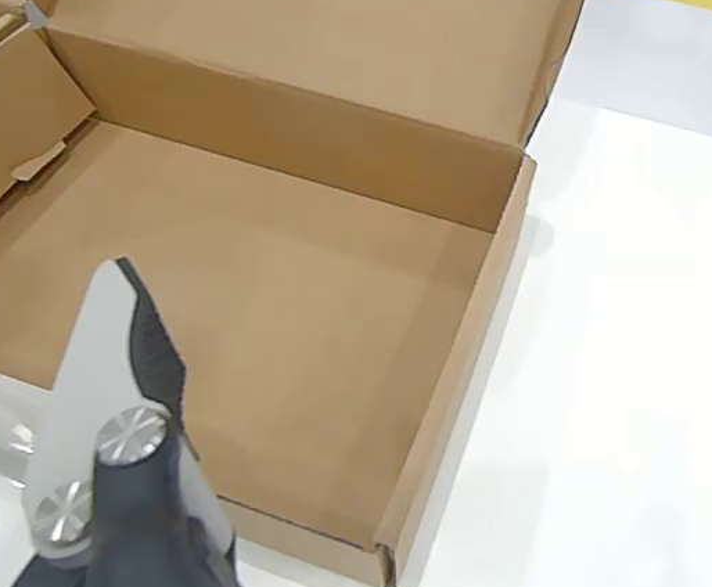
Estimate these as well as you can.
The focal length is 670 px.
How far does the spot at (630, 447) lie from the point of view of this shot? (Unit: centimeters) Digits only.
31.7
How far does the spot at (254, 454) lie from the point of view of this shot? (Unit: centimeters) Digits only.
33.0
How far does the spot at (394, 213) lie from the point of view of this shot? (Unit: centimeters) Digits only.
40.5
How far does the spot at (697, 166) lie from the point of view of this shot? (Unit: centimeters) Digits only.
41.6
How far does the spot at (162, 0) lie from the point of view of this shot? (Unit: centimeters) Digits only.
40.0
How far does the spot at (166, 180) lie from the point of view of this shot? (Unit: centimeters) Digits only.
43.4
